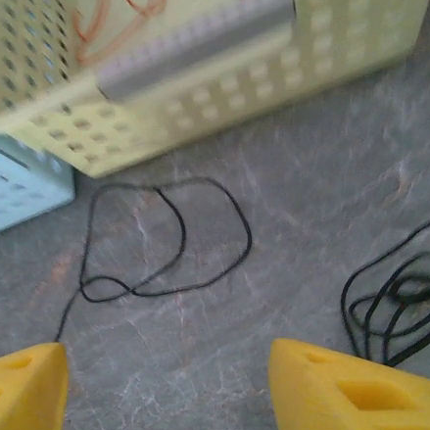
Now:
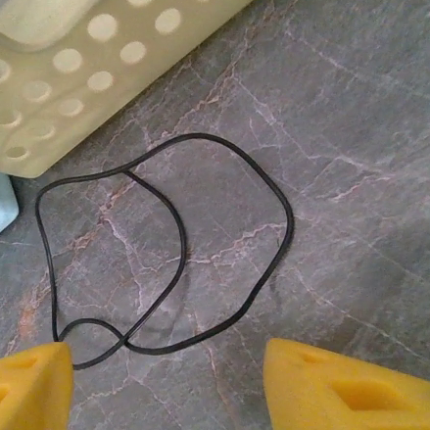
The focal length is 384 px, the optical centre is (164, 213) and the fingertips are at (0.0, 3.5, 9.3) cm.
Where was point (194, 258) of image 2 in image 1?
[186, 252]
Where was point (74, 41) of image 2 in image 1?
[156, 110]
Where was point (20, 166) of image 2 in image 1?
[88, 166]
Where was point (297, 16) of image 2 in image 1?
[284, 130]
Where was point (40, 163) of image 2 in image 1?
[101, 168]
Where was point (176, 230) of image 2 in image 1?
[180, 233]
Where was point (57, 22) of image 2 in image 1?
[153, 101]
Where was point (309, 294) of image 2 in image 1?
[248, 287]
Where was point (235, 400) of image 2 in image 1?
[190, 342]
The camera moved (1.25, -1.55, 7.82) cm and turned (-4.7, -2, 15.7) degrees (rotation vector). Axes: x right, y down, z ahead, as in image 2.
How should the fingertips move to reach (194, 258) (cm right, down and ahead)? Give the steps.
Match in image 1: (186, 252)
Lens distortion: small
Without the rotation = (186, 252) rotated by (4.7, 2, -15.7) degrees = (205, 212)
Disparity in y = 212 − 258 = -46 px
Pixels from centre = 212 − 213 = -1 px
Depth = (focal length × move down − pixels from centre × move ahead) / disparity = (384 × (-1.55) − (-1) × 7.82) / (-46) = (-595.2 − (-7.82)) / (-46) = -587.38 / (-46) = 12.8 cm
Right of the camera = (x − centre x) × depth / focal length = (194 − 164) × 12.8 / 384 = 1.0 cm
Down from the camera = (y − centre y) × depth / focal length = (258 − 213) × 12.8 / 384 = 1.5 cm
From the fingertips = (right, down, depth) − fingertips = (1.0, 1.5, 12.8) − (0.0, 3.5, 9.3) = (1.0, -2.0, 3.5) cm
Would closing now pinch that exact spot? no
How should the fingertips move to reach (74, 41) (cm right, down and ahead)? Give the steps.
Match in image 1: (156, 110)
Lens distortion: small
Without the rotation = (156, 110) rotated by (4.7, 2, -15.7) degrees = (137, 80)
Disparity in x = 137 − 74 = 63 px
Pixels from centre = 137 − 164 = -27 px
Depth = (focal length × move right − pixels from centre × move ahead) / disparity = (384 × 1.25 − (-27) × 7.82) / 63 = (480 − (-211.14)) / 63 = 691.14 / 63 = 11.0 cm
Right of the camera = (x − centre x) × depth / focal length = (74 − 164) × 11.0 / 384 = -2.6 cm
Down from the camera = (y − centre y) × depth / focal length = (41 − 213) × 11.0 / 384 = -4.9 cm
From the fingertips = (right, down, depth) − fingertips = (-2.6, -4.9, 11.0) − (0.0, 3.5, 9.3) = (-2.6, -8.4, 1.7) cm
Would closing now pinch that exact spot? no
